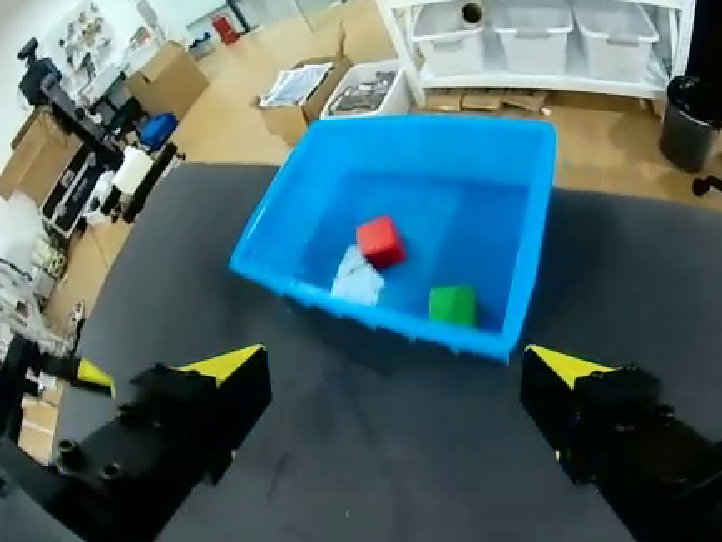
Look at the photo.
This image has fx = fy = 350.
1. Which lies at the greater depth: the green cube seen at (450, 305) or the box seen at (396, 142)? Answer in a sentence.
Comparing how far the green cube seen at (450, 305) and the box seen at (396, 142) are from the camera, the farther is the box.
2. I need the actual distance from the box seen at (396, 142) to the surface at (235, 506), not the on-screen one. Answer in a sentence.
A straight line from the box seen at (396, 142) to the surface at (235, 506) would be 0.37 metres long.
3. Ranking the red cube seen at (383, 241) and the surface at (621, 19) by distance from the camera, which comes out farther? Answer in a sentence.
Ranking the red cube seen at (383, 241) and the surface at (621, 19) by depth, the farther comes out as the surface at (621, 19).
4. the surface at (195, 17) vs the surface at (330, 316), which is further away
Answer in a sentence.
For the surface at (195, 17) versus the surface at (330, 316), the deeper object is the surface at (195, 17).
